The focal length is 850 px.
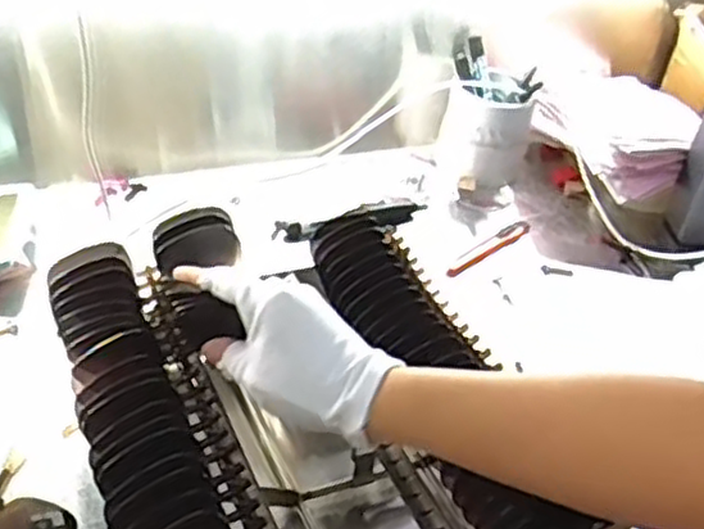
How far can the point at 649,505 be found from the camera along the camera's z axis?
1.156 feet

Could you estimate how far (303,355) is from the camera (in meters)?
0.439

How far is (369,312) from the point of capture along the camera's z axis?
54.3 cm

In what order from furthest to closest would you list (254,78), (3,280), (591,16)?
(591,16)
(254,78)
(3,280)

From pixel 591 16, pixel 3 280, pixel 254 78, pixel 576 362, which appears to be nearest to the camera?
pixel 3 280

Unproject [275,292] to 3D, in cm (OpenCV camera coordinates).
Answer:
(-4.1, 1.5, 45.3)

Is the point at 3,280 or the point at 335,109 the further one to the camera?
the point at 335,109

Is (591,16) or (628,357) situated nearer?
(628,357)

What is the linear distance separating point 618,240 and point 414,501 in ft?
1.523

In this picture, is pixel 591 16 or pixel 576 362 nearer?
pixel 576 362

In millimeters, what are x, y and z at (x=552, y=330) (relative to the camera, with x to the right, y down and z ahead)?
(170, 57, 719)

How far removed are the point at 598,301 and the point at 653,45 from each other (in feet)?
1.367

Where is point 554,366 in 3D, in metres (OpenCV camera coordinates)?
(0.170, 0.087, 0.710)

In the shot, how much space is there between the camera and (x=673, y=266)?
795 millimetres

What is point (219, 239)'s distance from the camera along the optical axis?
1.766ft

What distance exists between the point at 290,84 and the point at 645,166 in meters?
0.374

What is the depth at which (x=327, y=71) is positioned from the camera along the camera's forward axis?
0.905 meters

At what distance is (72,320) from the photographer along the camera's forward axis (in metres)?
0.502

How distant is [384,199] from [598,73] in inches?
13.88

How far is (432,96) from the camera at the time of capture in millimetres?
929

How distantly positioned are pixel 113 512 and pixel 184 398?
0.079 meters

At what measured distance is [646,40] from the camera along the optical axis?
1.012 m

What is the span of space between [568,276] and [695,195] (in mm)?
170
